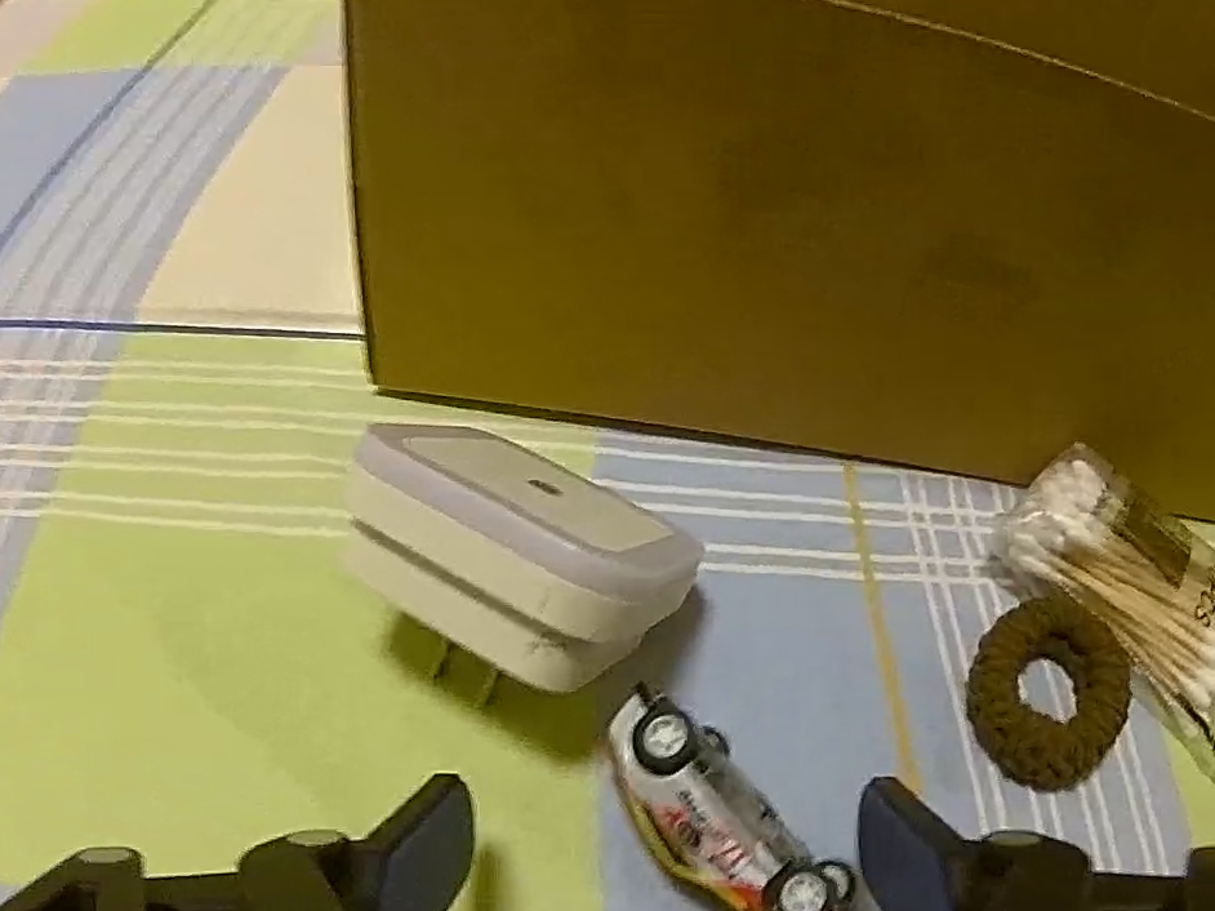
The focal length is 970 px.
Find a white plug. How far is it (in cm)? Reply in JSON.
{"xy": [517, 558], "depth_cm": 16.2}
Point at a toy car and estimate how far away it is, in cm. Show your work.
Pixel: (730, 839)
Edge pixels: (677, 884), (767, 800)
Span in pixels = √((767 − 677)² + (884 − 800)²) = 123 px
True span ≈ 2.3 cm
Depth = focal length × true span ÷ span in pixels = 970 × 2.3 ÷ 123 = 18.1 cm
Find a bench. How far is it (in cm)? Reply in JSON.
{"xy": [54, 647], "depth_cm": 19.0}
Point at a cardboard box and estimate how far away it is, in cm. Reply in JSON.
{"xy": [893, 260], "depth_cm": 20.4}
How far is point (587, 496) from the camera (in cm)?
19.9
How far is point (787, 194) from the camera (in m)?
0.192
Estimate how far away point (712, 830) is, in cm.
16.9
